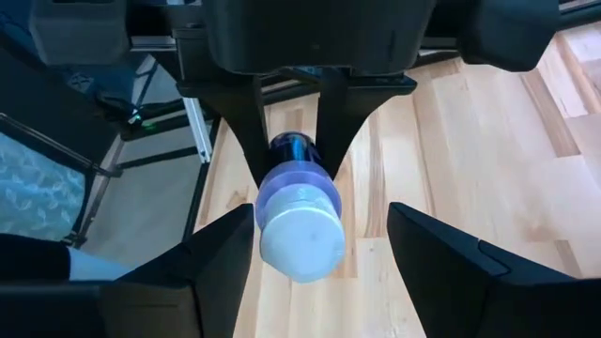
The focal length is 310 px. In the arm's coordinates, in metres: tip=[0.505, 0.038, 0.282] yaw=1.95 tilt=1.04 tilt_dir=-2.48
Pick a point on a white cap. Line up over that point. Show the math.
White cap: pixel (300, 246)
Where the gripper would land: (328, 217)
Gap right in the picture ≈ -0.006 m
Gap up in the picture ≈ -0.013 m
Picture right, in the arm's axes = (cos(yaw), sin(yaw)) = (cos(1.95), sin(1.95)) = (-0.370, 0.929)
Picture up, in the arm's axes = (-sin(yaw), cos(yaw)) = (-0.929, -0.370)
Move = gap right · picture right + gap up · picture up = -0.006 · (-0.370, 0.929) + (-0.013) · (-0.929, -0.370) = (0.014, -0.001) m
Target = tip + move = (0.505, 0.038) + (0.014, -0.001) = (0.519, 0.037) m
Distance to move = √(0.014² + (-0.001)²) = 0.014 m
Lined up before the move (within 0.02 m)? 0.014 < 0.02, so yes
